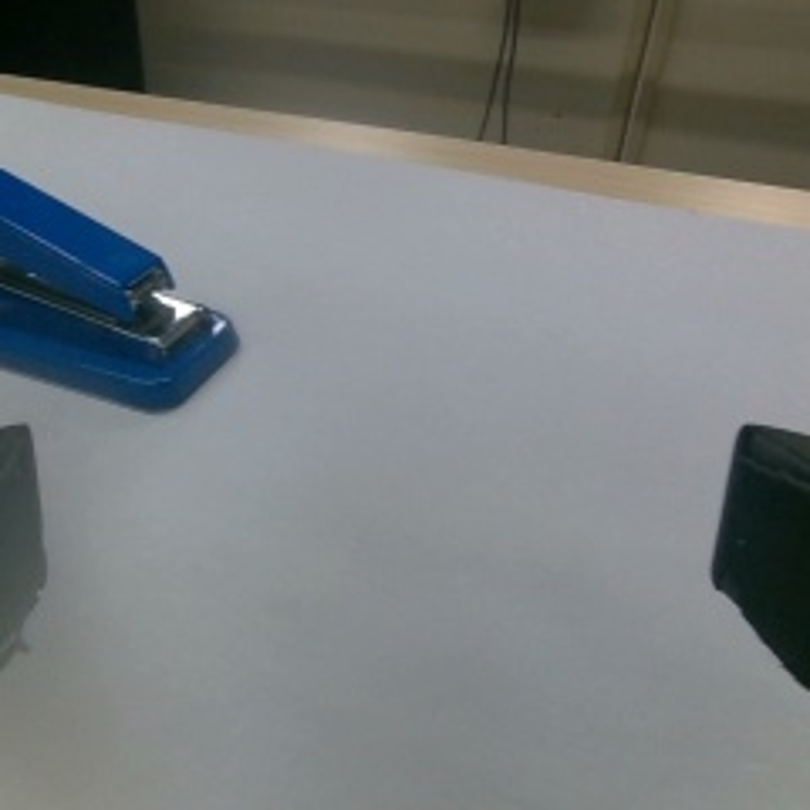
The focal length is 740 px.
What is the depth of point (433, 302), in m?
0.286
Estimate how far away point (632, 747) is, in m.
0.150
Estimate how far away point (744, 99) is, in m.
1.241
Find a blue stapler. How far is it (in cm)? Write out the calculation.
Position in the image: (38, 295)
Endpoints: (22, 368), (77, 212)
Apparent span = sqrt((77 - 22)^2 + (368 - 212)^2) = 165 px
Physical span: about 5.7 cm
Depth = focal length * physical span / apparent span = 740 * 5.7 / 165 = 25.6 cm
